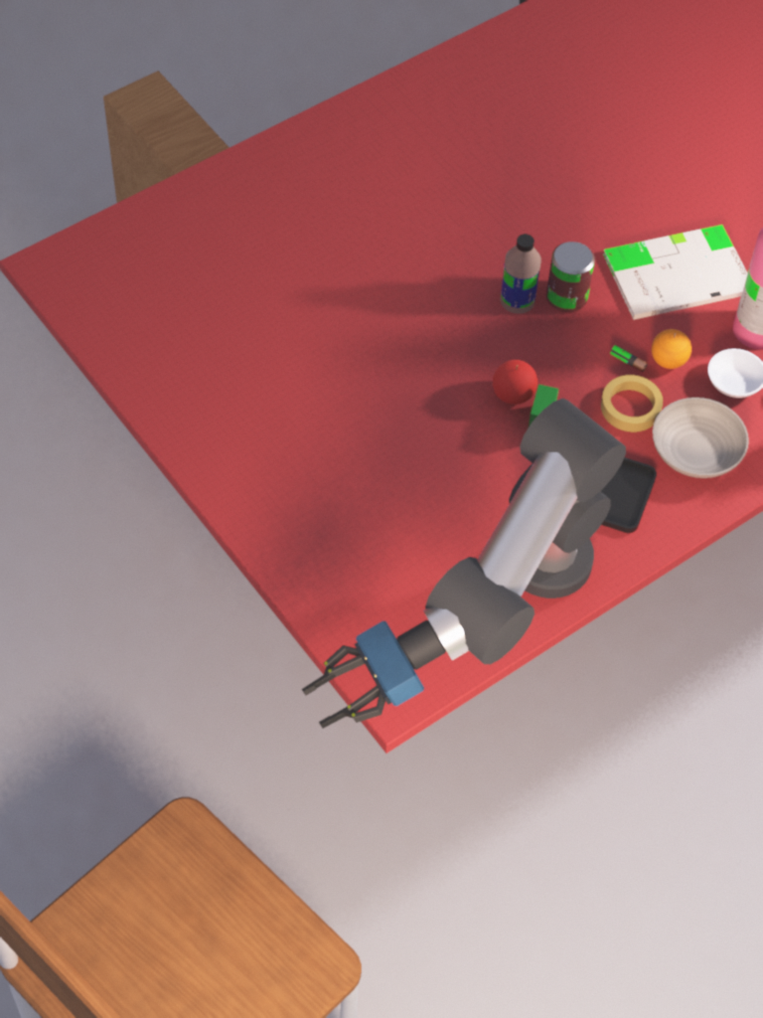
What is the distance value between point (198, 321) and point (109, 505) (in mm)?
820

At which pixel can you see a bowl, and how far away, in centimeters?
(736, 373), 330.7 centimeters

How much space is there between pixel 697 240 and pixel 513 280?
1.276 feet

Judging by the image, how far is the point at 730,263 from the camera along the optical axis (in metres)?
3.434

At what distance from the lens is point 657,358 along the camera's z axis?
10.781 feet

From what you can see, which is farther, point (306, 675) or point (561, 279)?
point (306, 675)

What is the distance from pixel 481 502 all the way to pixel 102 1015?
3.428 ft

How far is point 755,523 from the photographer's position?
4.073 m

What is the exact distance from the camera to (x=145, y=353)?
3303 mm

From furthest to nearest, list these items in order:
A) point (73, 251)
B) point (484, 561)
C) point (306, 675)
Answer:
point (306, 675) > point (73, 251) > point (484, 561)

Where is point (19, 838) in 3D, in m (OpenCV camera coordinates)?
(-0.685, 0.623, 3.631)

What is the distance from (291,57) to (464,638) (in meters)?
2.516

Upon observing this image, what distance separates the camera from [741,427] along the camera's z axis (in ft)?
10.509

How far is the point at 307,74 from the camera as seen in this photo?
4788mm

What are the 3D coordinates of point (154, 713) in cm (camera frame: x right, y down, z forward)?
(-44.8, 40.3, 378.5)

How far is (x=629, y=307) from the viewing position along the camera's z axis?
3.387m

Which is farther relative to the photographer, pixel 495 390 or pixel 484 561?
pixel 495 390

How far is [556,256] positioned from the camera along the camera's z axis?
330.4cm
